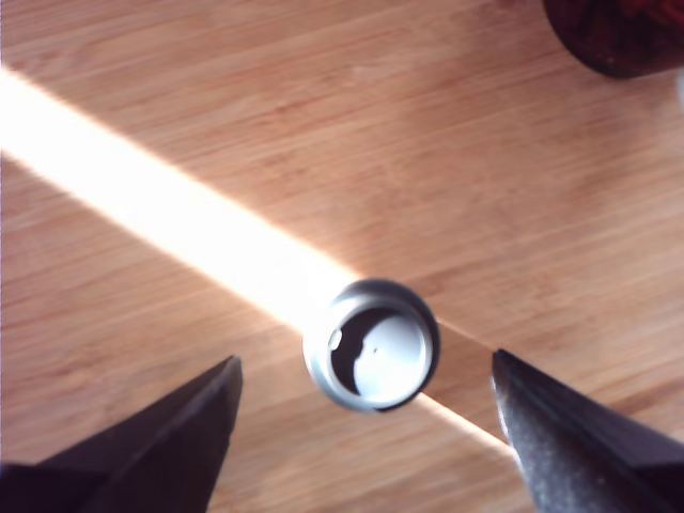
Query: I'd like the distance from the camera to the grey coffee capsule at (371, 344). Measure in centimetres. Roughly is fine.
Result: I'd say 14 centimetres.
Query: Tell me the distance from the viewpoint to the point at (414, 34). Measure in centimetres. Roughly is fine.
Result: About 17 centimetres.
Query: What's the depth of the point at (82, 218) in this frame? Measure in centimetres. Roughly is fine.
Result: It's about 16 centimetres away.
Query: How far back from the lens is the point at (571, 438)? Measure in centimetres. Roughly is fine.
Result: That's 9 centimetres.
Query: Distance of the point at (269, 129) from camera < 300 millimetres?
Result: Yes.
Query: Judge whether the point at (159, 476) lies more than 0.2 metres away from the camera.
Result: No.
